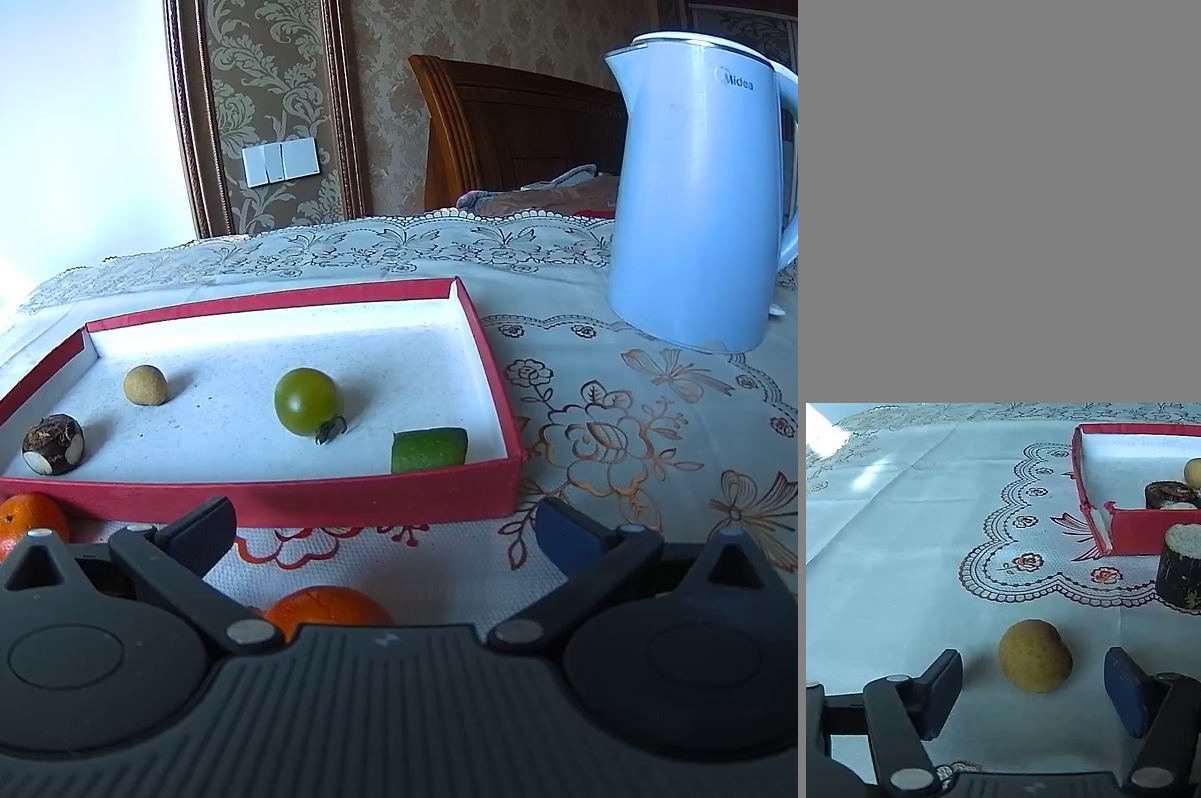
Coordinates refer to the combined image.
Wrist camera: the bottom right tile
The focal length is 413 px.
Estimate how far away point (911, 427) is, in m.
0.542
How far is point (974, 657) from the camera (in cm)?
17.8
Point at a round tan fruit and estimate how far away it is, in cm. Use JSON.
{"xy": [1035, 657], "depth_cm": 15.1}
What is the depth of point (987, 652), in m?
0.181
